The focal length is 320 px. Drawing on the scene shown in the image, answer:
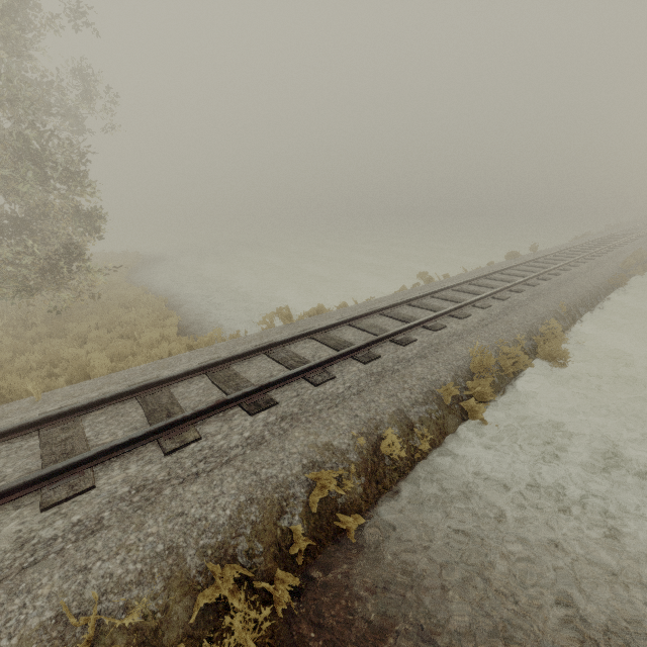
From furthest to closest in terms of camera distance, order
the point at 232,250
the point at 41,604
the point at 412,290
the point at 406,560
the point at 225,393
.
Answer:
the point at 232,250
the point at 412,290
the point at 225,393
the point at 406,560
the point at 41,604

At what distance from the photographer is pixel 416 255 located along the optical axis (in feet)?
94.7

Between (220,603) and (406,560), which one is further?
(406,560)

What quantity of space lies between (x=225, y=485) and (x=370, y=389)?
324 centimetres

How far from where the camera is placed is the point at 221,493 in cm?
427

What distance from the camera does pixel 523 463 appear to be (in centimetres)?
559

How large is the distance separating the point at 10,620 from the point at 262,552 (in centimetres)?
234

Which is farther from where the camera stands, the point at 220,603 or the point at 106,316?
the point at 106,316

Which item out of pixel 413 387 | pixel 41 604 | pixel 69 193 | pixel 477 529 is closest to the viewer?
pixel 41 604

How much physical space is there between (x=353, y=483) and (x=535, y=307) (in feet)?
31.8

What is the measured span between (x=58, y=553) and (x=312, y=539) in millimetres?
2865

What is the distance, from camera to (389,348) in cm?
798

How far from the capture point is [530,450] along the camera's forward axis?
19.4ft

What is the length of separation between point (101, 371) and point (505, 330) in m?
10.7

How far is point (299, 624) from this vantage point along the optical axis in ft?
11.1

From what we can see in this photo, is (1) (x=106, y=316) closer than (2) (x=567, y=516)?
No

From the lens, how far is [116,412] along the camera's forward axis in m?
5.73

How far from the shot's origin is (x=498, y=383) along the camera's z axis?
7.51 metres

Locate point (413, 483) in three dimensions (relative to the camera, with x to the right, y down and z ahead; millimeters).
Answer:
(1434, 2540, 5129)

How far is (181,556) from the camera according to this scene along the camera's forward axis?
11.8ft

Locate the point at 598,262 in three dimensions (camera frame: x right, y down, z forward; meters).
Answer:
(15.04, -3.34, 17.66)
